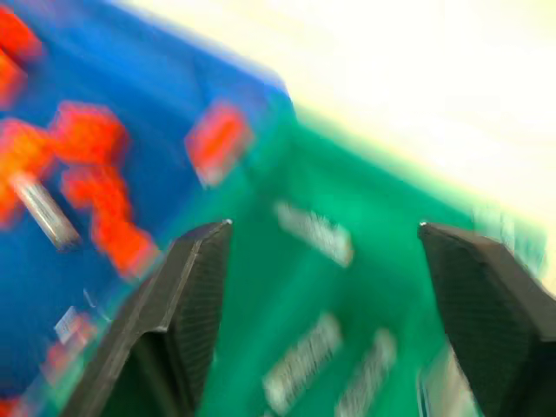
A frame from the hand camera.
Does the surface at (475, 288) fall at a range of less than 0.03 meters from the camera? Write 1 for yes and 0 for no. 0
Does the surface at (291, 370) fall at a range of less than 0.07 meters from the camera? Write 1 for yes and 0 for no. 0
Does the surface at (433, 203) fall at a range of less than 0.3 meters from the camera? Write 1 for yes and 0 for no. 1
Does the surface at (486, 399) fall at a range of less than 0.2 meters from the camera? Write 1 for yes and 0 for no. 1
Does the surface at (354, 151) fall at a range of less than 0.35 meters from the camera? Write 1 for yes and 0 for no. 1
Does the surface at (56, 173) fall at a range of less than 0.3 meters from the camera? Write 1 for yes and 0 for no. 1
